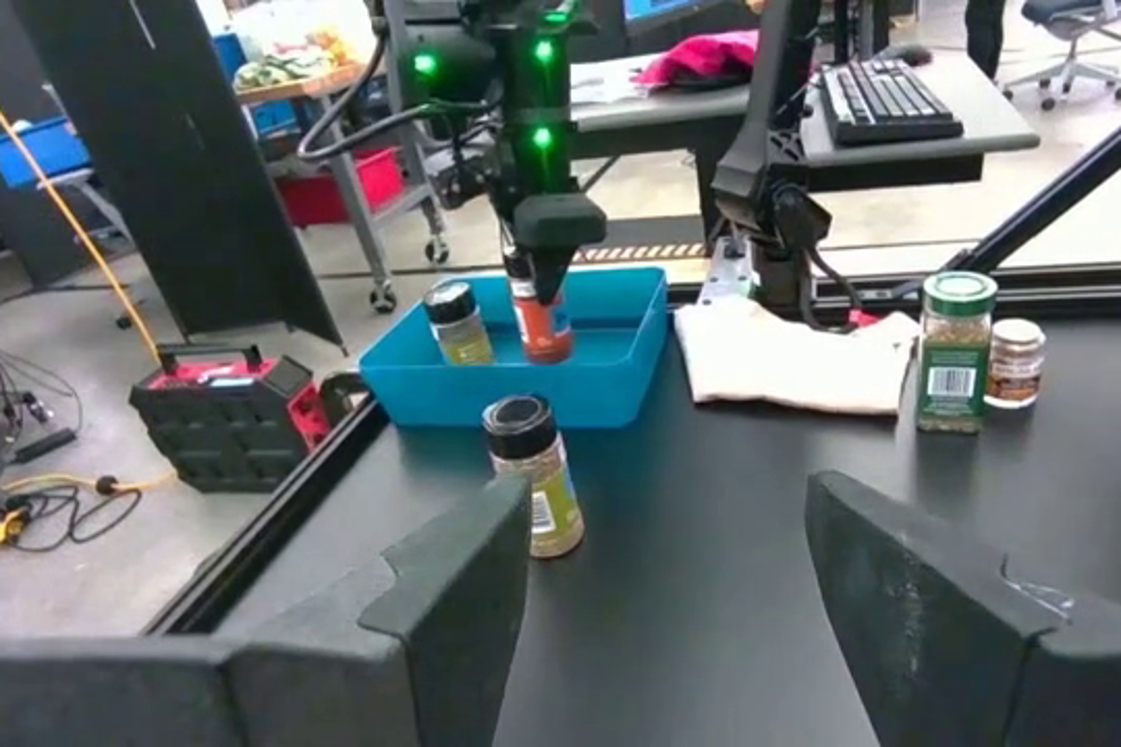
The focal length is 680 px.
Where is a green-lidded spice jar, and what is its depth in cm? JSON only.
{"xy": [958, 291], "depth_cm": 44.3}
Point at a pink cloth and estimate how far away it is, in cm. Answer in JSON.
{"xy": [713, 54], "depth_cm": 94.0}
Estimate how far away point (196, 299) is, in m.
3.023
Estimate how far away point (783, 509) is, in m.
0.449
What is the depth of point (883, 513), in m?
0.087
